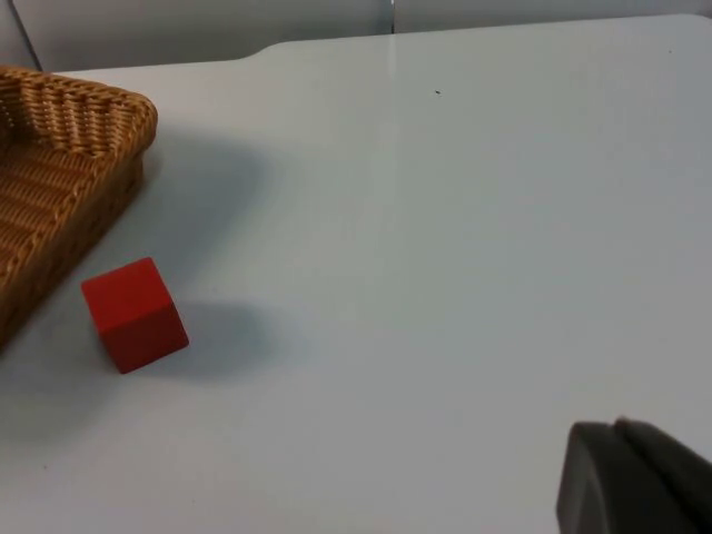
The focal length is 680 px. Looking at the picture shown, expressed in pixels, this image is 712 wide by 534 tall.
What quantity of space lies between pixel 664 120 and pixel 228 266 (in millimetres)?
420

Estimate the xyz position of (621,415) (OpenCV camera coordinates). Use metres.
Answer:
(0.169, 0.082, 0.434)

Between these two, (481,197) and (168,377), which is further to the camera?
(481,197)

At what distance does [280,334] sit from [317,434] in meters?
0.085

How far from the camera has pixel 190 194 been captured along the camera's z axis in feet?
1.931

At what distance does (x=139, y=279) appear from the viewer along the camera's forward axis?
0.456 m

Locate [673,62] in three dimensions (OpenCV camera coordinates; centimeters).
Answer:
(32.2, -22.6, 69.1)

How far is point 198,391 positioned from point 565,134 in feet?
1.313

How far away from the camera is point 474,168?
597 mm

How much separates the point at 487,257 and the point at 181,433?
26.0cm

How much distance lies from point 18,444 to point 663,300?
0.450 m

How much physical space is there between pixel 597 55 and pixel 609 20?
0.074m

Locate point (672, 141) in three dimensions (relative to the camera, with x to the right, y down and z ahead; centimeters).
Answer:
(28.3, -12.9, 61.0)

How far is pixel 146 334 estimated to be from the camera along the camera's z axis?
0.450 m

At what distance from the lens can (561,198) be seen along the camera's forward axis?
0.567 meters

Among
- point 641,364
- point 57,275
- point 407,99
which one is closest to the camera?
point 641,364

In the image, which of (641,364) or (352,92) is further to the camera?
(352,92)

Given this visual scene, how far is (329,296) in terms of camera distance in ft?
1.662

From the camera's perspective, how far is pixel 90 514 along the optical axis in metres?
0.405

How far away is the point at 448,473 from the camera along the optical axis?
16.24 inches

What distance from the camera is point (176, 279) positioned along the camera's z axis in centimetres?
52.4

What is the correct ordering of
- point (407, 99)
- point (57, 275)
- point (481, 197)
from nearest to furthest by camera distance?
point (57, 275)
point (481, 197)
point (407, 99)
